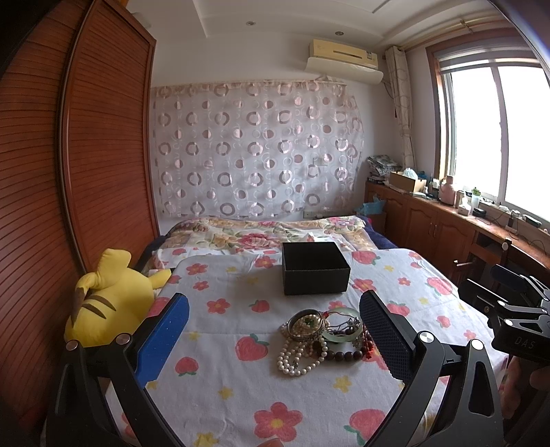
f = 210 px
Which is farther out, point (297,87) or point (331,202)?
A. point (331,202)
B. point (297,87)
A
Compute the depth of point (382,98) in camera coordinates.
A. 7.38 meters
B. 4.71 meters
C. 1.92 meters
D. 3.00 meters
C
Checking: how far is point (332,361) from my camera right now?
A. 0.17 meters
B. 0.25 meters
B
closer one? point (401,162) / point (112,221)
A. point (112,221)
B. point (401,162)
A
What's the 3D distance point (332,361) to point (401,162)?
A. 4.37 meters
B. 1.35 meters
C. 2.43 meters
C
Depth estimate for point (288,186), please.
A. 4.82 meters
B. 2.22 meters
C. 10.46 meters
D. 22.73 meters
B
Give the 3D distance separating point (288,186) and point (382,98).
A. 2.58 meters
B. 1.64 meters
C. 6.41 meters
D. 4.07 meters
B
